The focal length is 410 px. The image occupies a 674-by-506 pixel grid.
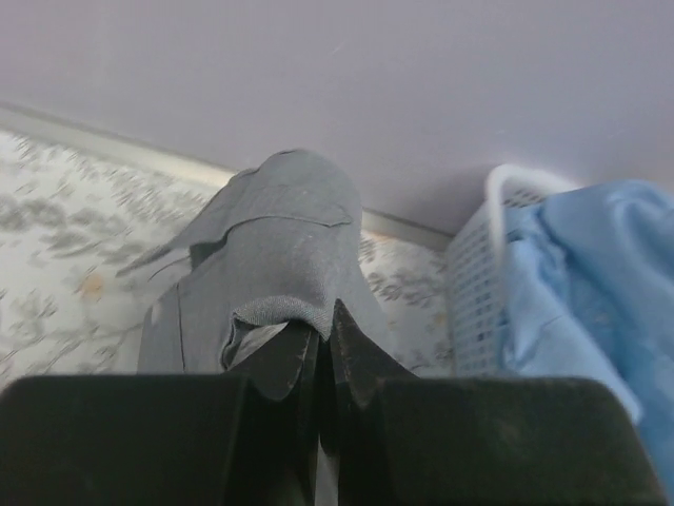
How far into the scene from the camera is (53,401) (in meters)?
0.03

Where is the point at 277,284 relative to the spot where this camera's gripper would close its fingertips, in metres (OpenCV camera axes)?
(-0.015, -0.009, -0.020)

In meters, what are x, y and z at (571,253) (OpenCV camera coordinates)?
(0.171, -0.002, 0.288)

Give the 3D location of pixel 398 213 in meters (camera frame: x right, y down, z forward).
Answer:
(0.072, -0.045, 0.428)

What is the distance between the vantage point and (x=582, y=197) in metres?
0.30

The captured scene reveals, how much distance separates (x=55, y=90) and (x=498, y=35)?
0.956 feet

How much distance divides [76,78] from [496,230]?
0.32 metres

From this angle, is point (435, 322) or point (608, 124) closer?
point (608, 124)

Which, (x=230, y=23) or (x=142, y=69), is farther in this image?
(x=142, y=69)

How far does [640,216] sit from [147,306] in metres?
0.33

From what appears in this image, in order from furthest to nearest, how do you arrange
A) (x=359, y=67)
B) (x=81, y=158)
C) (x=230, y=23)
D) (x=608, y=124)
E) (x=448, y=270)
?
(x=448, y=270)
(x=608, y=124)
(x=81, y=158)
(x=359, y=67)
(x=230, y=23)

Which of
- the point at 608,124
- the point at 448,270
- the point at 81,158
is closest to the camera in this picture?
the point at 81,158

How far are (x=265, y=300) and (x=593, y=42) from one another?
259mm

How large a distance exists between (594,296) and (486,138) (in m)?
0.14

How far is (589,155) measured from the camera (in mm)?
346

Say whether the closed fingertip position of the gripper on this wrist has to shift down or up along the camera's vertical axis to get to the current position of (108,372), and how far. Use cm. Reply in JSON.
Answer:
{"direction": "down", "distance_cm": 5.5}

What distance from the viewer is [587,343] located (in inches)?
9.28

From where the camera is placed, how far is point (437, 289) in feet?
1.36

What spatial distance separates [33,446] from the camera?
0.099 feet

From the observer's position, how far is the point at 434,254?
0.43 meters

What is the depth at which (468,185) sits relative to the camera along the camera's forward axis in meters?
0.39

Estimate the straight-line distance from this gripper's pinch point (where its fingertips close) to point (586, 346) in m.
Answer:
0.17

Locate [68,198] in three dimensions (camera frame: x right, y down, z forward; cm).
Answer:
(-17.6, -3.9, 27.8)

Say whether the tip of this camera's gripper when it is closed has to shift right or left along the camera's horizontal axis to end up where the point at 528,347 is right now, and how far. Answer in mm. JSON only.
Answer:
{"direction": "right", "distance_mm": 118}

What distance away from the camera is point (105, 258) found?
0.909 ft

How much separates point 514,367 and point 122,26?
0.30 metres

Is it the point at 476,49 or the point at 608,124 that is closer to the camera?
the point at 476,49
